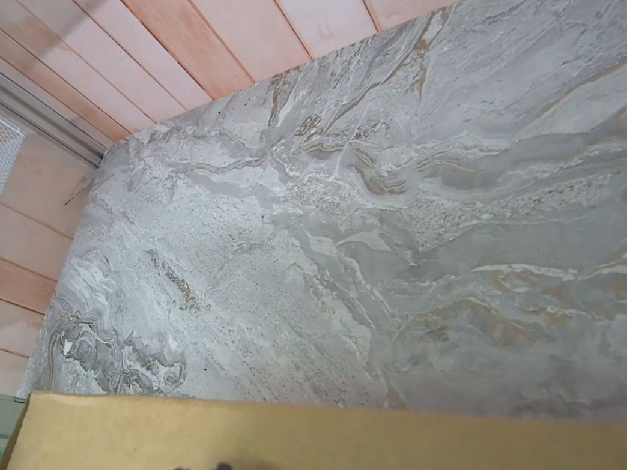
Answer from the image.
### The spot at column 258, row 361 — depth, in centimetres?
29.4 centimetres from the camera.

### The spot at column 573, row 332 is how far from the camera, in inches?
The spot at column 573, row 332 sits about 8.7 inches away.

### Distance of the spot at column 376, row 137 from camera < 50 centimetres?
Yes.

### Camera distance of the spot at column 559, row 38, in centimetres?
Roughly 28.6 centimetres.

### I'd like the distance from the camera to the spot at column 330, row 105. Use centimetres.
Roughly 36.4 centimetres from the viewpoint.

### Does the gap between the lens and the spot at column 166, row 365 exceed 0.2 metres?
Yes.

